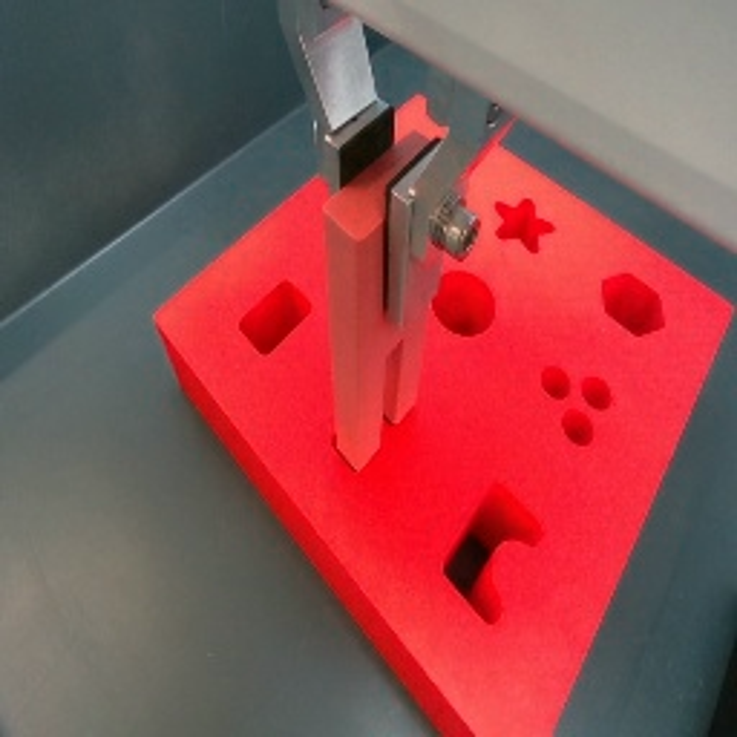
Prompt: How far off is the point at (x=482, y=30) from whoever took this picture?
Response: I'd say 7.2 centimetres.

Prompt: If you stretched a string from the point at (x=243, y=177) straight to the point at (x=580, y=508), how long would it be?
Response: My estimate is 30.1 centimetres.

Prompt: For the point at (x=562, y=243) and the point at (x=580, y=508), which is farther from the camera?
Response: My answer is the point at (x=562, y=243).

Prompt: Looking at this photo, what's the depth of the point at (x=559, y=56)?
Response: 6.6 centimetres, roughly.

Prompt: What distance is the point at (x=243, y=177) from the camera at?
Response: Around 36.2 centimetres.

